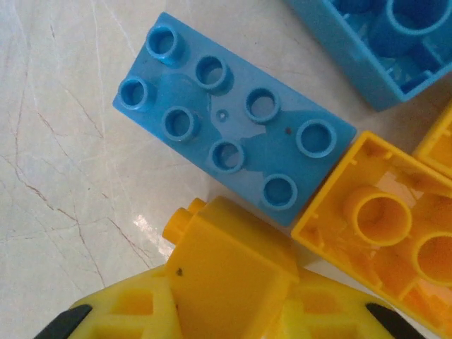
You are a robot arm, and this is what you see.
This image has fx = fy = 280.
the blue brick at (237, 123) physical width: 3.0 cm.
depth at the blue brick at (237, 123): 7.3 cm.
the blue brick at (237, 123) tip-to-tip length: 6.1 cm.
